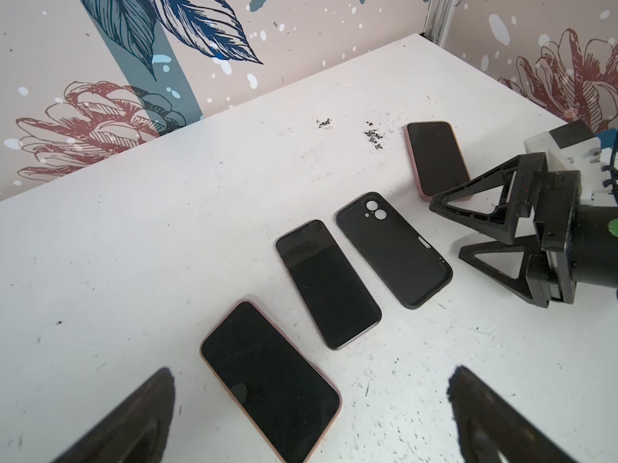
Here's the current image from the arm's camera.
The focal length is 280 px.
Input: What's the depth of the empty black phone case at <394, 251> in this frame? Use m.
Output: Roughly 0.352 m.
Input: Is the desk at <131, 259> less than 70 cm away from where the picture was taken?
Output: Yep.
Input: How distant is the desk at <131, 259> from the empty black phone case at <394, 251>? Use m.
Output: Roughly 0.351 m.
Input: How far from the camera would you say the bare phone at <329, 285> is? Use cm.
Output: Roughly 33.4 cm.
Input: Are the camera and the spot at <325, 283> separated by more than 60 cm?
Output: Nope.
